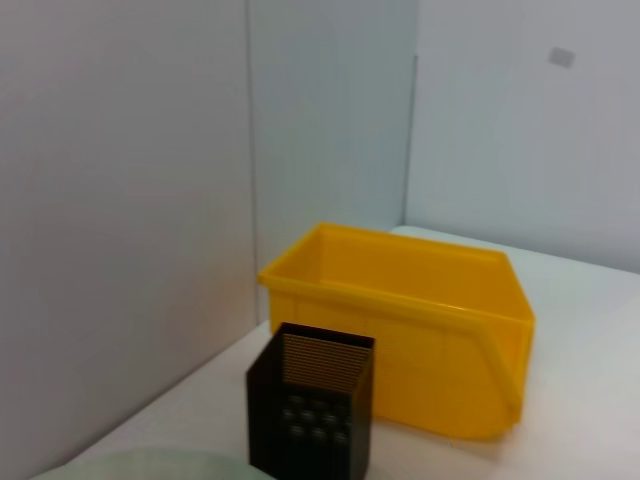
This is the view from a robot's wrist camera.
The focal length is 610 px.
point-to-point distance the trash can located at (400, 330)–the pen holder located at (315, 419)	5 inches
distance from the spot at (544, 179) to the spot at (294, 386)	25 inches
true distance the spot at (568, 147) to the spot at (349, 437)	25 inches
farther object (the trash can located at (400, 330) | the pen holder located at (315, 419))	The trash can
